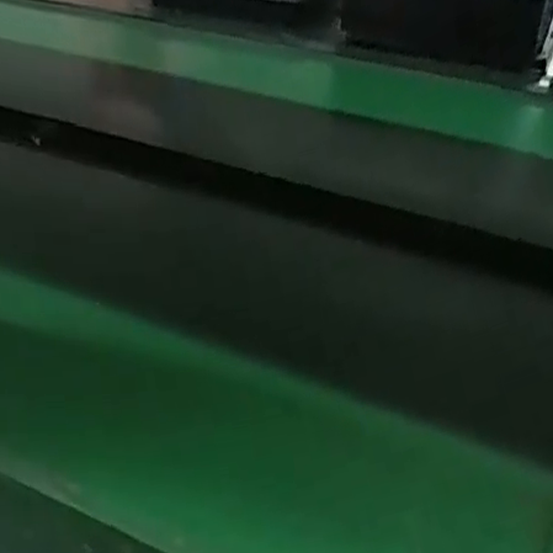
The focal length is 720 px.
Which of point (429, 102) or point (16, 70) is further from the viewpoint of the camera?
point (16, 70)

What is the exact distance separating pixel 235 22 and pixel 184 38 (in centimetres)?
7.3

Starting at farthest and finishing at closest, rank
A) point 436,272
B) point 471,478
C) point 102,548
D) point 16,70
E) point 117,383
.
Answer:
point 16,70
point 436,272
point 117,383
point 471,478
point 102,548

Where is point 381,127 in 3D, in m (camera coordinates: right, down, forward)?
(0.108, -0.152, 0.756)

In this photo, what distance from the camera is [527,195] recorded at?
0.739m

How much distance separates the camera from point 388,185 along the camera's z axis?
31.25 inches

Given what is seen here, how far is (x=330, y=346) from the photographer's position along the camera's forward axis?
594mm

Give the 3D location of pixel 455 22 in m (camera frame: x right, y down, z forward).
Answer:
(0.193, -0.272, 0.798)

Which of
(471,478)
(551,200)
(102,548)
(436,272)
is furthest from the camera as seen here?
(551,200)

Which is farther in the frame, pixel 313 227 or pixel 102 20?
pixel 102 20

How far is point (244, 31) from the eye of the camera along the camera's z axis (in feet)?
3.245

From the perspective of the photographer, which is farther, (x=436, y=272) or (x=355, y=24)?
(x=355, y=24)

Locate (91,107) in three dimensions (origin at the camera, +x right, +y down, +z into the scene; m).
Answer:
(-0.257, -0.234, 1.021)

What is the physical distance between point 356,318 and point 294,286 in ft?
0.184

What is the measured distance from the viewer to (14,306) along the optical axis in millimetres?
465

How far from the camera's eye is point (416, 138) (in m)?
0.748

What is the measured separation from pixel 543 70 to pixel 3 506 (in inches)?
30.08

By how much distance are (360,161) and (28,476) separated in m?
0.561

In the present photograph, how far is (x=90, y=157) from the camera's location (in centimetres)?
65.1

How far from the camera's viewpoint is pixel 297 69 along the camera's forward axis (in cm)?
85.7

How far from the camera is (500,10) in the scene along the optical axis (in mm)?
805

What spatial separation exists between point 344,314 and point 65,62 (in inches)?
21.46

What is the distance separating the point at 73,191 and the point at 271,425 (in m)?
0.442
